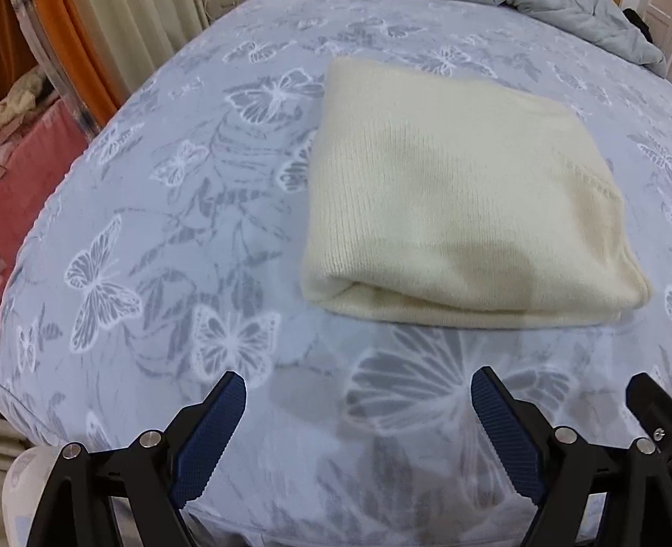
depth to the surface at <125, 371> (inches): 8
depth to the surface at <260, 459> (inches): 7
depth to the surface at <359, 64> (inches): 9
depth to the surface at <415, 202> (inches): 7
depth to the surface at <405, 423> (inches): 7
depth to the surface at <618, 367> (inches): 6
